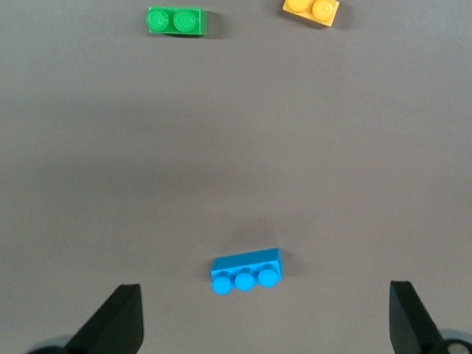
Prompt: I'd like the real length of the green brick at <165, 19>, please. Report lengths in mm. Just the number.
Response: 69

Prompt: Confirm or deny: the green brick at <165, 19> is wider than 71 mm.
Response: no

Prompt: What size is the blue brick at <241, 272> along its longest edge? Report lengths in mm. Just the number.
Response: 97

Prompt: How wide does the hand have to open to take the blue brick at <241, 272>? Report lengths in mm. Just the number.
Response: 50

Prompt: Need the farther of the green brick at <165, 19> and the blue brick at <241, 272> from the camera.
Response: blue brick

